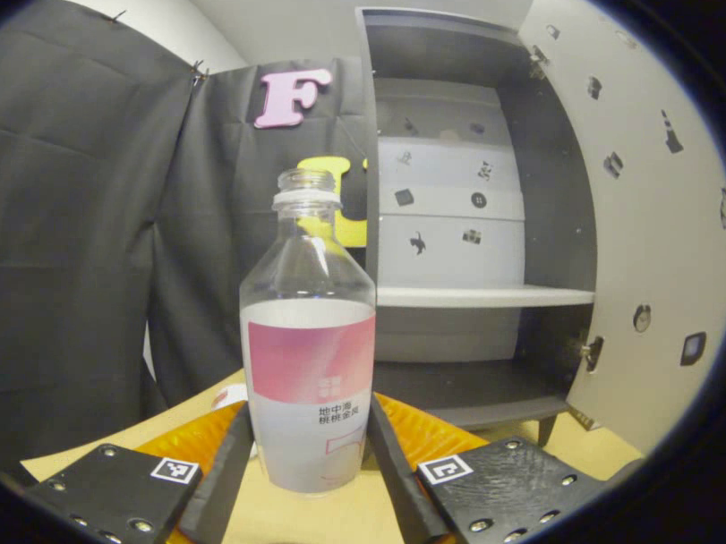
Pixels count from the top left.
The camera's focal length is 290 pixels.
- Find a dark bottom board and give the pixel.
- (464, 386)
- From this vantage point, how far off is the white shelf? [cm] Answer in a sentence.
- I'd estimate 35.8 cm.
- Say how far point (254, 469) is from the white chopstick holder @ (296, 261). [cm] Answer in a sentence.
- I don't see any white chopstick holder in this image.
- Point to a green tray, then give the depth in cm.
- No green tray in view, so I can't say.
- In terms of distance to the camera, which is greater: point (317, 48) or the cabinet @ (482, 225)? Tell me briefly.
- Farther: point (317, 48)
